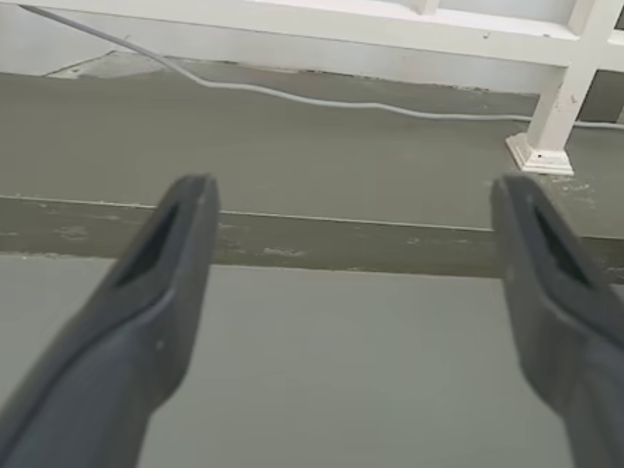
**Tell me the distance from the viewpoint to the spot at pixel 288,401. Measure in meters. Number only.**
0.639

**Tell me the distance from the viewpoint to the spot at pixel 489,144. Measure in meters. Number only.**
0.888

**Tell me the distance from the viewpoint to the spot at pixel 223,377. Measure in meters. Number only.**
0.650

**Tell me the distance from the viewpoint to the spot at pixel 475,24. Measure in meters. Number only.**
0.730

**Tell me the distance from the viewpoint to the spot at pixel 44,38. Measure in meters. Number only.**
0.858

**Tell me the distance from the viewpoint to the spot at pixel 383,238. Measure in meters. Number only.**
0.747

